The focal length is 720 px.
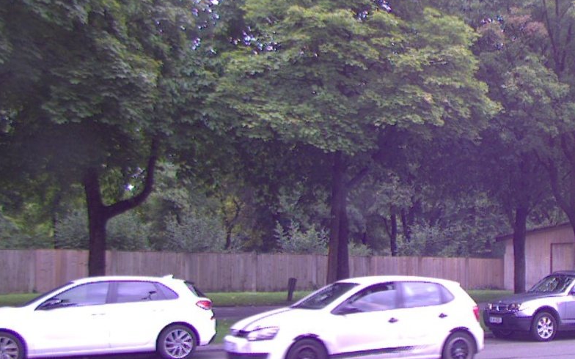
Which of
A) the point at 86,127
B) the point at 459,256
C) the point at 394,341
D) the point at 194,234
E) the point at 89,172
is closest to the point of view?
the point at 394,341

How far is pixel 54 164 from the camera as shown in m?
22.5

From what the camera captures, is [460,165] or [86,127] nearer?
[86,127]

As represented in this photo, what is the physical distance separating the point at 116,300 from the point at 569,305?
992 centimetres

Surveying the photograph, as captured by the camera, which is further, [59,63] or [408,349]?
[59,63]

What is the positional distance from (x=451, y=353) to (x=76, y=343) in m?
6.17

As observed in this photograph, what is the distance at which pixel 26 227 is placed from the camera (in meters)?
81.0

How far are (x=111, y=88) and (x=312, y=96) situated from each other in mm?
4398

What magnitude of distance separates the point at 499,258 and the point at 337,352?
3298 centimetres

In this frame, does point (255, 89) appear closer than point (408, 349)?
No

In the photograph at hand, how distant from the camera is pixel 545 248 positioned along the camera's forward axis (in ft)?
122

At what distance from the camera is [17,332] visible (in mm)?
12452

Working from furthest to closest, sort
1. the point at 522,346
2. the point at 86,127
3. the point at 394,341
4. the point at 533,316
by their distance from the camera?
the point at 86,127
the point at 533,316
the point at 522,346
the point at 394,341

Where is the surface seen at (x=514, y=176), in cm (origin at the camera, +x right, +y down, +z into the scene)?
(846, -22, 2629)

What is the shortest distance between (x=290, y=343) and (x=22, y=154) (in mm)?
10929

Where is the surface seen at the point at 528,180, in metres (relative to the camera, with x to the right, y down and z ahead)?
(9.01, -0.05, 26.25)

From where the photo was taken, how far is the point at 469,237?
4237 cm

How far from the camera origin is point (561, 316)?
15.9 metres

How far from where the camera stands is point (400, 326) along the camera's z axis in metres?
10.4

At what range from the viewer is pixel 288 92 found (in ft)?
54.2

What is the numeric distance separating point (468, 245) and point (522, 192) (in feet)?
71.4

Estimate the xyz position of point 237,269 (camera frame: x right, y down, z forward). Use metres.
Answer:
(-2.29, 4.15, 35.60)

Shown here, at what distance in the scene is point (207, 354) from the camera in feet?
43.0
